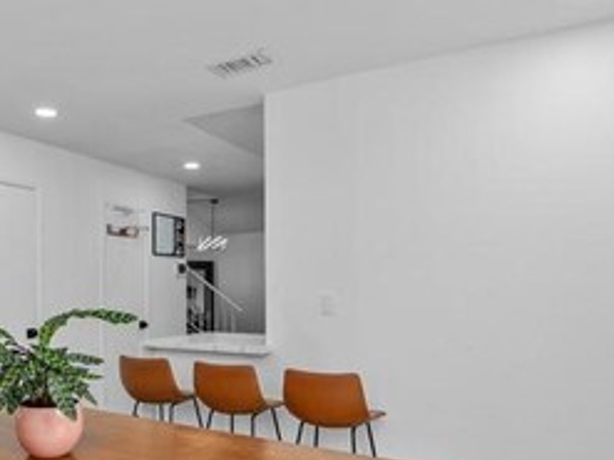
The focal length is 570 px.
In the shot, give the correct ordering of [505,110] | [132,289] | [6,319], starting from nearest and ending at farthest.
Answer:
[505,110]
[6,319]
[132,289]

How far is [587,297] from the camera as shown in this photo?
9.50ft

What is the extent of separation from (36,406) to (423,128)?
7.84 ft

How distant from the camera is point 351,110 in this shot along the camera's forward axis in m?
3.39

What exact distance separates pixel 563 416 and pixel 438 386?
0.54 m

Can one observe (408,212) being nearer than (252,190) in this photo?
Yes

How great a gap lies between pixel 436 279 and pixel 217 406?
4.30ft

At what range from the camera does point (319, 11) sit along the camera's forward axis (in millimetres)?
2627

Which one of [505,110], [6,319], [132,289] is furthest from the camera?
[132,289]

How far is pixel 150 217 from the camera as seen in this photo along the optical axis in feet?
18.6

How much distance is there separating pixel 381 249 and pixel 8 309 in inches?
108

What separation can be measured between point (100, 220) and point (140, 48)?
8.21 feet

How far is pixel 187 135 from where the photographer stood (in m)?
4.44

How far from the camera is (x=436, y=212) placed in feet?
10.4

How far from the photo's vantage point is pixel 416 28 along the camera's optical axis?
289 centimetres

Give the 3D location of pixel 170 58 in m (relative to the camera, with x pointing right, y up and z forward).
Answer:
(-0.74, 0.86, 2.96)

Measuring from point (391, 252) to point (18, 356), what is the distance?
2.08 m

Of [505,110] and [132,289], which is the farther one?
[132,289]

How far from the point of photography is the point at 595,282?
289 cm

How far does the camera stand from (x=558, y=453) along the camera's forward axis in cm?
285

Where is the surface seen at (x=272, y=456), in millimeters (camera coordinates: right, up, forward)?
(-123, -709, 1725)

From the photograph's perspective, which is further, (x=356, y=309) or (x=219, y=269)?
(x=219, y=269)

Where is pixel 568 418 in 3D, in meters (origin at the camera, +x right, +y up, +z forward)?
(1.14, -0.89, 2.85)
